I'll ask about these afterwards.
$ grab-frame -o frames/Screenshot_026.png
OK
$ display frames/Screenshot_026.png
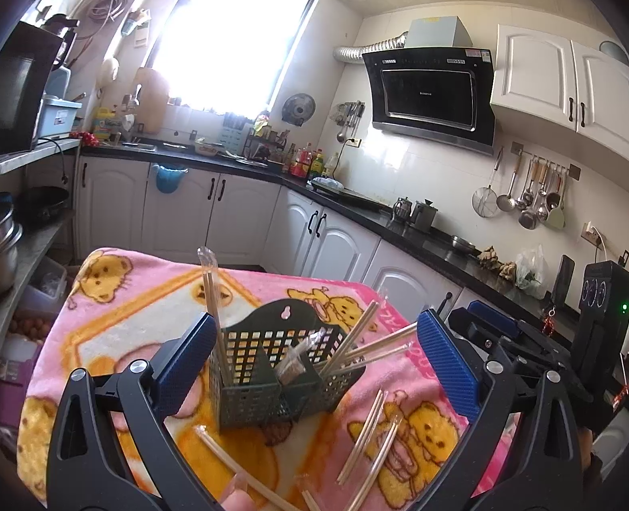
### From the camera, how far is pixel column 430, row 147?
Its depth is about 1.32 m.

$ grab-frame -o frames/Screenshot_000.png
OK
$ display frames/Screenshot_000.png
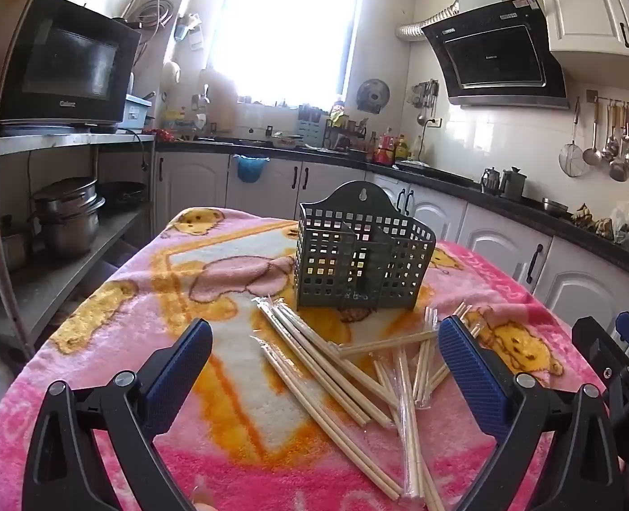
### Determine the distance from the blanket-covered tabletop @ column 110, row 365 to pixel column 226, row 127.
Somewhere around 1.92 m.

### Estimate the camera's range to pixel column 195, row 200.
Its depth is about 1.40 m.

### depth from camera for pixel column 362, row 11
Approximately 1.67 m.

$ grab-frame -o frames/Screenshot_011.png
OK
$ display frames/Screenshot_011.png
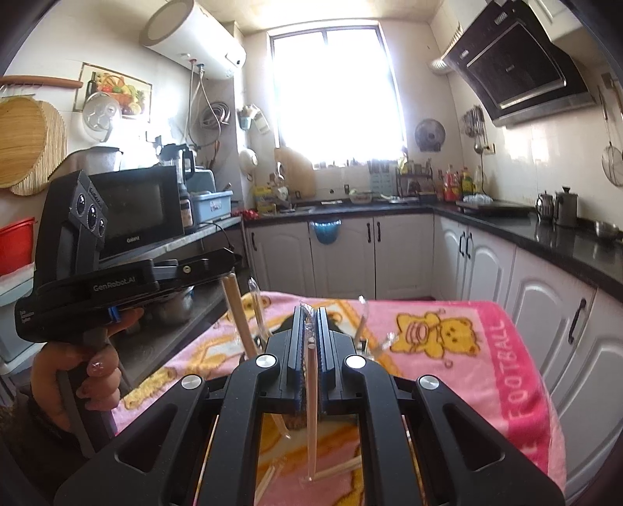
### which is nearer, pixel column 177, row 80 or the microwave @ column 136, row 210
Going with the microwave @ column 136, row 210.

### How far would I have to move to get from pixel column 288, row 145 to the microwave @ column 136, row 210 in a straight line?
Straight line: 1.67 m.

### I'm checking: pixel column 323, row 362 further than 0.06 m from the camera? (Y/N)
Y

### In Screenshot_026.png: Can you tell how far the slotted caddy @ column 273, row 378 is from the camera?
Roughly 0.23 m.

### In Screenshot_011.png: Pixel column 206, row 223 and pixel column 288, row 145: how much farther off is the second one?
Close to 0.84 m.

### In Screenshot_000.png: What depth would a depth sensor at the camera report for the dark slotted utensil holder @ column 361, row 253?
Roughly 0.35 m from the viewpoint.

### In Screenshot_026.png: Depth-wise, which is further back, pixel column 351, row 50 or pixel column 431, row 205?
Pixel column 351, row 50 is the more distant one.

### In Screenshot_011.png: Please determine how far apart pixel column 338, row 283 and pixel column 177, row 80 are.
Just about 1.91 m.

